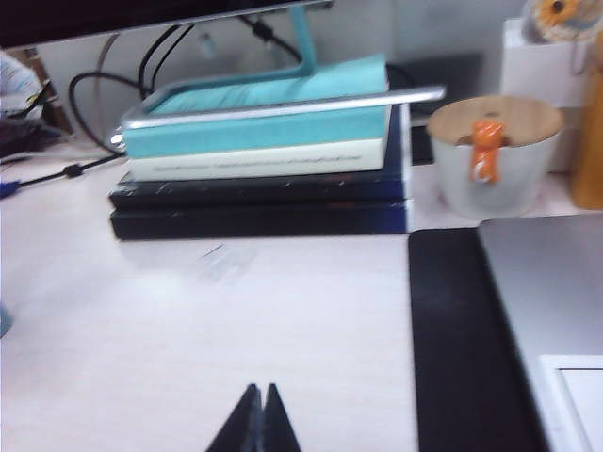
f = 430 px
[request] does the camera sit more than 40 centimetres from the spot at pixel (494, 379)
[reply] no
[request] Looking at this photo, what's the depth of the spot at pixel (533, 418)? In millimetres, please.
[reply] approximately 211 millimetres
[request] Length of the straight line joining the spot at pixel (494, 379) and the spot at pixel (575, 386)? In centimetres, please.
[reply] approximately 4 centimetres
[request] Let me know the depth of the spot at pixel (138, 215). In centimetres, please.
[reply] approximately 42 centimetres
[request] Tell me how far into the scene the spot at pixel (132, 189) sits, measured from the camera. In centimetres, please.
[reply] approximately 42 centimetres
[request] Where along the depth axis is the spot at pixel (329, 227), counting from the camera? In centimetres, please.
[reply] approximately 39 centimetres
